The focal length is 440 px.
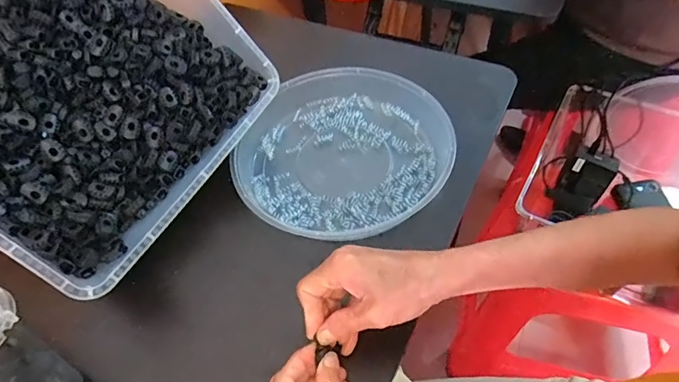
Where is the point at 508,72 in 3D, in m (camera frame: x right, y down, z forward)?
(0.223, -0.157, 0.574)

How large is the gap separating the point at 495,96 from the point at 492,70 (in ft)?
0.142

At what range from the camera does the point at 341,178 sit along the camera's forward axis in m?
0.481

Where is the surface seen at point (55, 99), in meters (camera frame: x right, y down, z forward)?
(-0.272, -0.088, 0.417)

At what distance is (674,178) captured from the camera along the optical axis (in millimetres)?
754

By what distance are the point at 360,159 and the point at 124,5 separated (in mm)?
292

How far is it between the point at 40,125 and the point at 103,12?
131 millimetres

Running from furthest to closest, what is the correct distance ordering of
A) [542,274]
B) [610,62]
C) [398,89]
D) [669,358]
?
[610,62], [669,358], [398,89], [542,274]

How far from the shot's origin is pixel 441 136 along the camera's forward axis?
48.0 centimetres

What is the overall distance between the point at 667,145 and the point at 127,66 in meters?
0.821

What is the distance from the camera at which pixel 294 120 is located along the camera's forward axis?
53.6 cm

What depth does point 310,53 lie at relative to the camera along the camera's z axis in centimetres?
69.8

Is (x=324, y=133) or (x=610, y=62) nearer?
(x=324, y=133)

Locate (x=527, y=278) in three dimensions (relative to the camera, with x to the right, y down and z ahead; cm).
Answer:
(14.5, 6.7, 33.6)

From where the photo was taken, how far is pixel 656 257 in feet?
1.074

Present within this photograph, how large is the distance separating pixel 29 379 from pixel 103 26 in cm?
33.2

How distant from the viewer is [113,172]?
411mm

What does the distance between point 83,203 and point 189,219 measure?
0.106 meters

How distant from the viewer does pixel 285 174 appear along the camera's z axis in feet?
1.596

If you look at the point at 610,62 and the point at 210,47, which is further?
the point at 610,62

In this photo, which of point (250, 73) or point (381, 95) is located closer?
point (250, 73)

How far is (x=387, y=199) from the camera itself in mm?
455

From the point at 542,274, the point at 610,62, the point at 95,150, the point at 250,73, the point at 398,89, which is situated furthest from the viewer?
the point at 610,62
